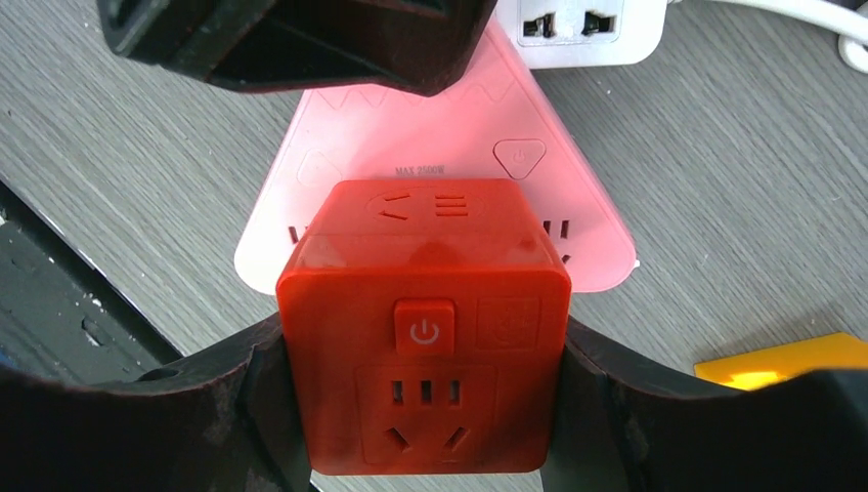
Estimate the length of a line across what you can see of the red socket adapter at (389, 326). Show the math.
True size: about 5.9 cm
Edge pixels: (284, 328), (565, 325)
Apparent size = sqrt((565 - 284)^2 + (328 - 325)^2) = 281 px
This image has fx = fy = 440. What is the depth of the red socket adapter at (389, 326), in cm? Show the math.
Distance from the camera = focal length * true size / apparent size = 440 * 5.9 / 281 = 9.2 cm
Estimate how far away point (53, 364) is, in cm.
22.0
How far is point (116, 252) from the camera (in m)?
0.208
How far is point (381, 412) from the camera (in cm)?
10.1
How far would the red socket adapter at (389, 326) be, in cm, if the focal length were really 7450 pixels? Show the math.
Distance from the camera = focal length * true size / apparent size = 7450 * 5.9 / 281 = 156.4 cm
